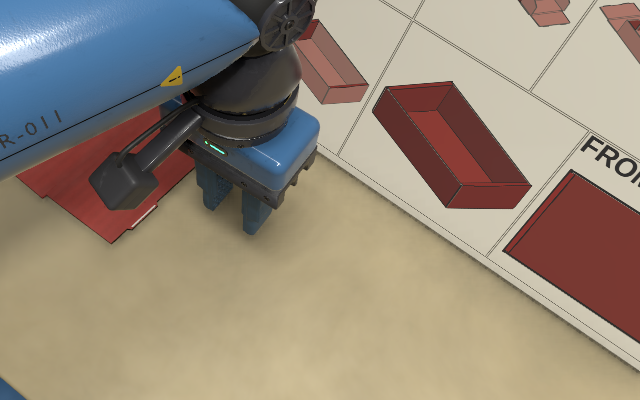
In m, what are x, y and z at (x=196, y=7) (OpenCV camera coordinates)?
(-0.049, -0.076, 0.234)

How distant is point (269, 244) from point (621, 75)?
0.28m

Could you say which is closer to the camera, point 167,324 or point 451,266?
point 167,324

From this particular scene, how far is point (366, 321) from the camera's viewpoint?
1.513 ft

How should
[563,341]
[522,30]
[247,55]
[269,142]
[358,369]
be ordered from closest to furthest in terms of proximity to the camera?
[247,55] < [269,142] < [522,30] < [358,369] < [563,341]

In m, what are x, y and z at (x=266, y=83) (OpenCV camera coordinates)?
(-0.027, -0.058, 0.295)

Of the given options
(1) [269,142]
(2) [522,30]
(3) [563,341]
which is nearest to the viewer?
(1) [269,142]

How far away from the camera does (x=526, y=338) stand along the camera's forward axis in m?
0.47

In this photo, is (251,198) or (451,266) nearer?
(251,198)

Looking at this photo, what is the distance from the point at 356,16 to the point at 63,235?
0.28 metres

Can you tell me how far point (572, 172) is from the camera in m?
0.44

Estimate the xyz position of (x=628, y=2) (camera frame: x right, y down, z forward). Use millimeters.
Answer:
(199, -128, 382)

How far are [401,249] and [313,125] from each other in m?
0.17

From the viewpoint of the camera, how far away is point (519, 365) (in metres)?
0.46

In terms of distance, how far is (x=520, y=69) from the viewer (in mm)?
424

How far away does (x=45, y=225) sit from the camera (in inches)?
17.97

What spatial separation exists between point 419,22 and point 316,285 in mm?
216

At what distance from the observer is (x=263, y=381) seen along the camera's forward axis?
1.407 ft

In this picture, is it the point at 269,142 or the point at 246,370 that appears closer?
the point at 269,142

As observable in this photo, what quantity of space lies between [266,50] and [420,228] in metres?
0.27

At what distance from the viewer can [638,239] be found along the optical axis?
0.43m

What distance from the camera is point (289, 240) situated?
1.582 ft

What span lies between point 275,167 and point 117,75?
5.42 inches
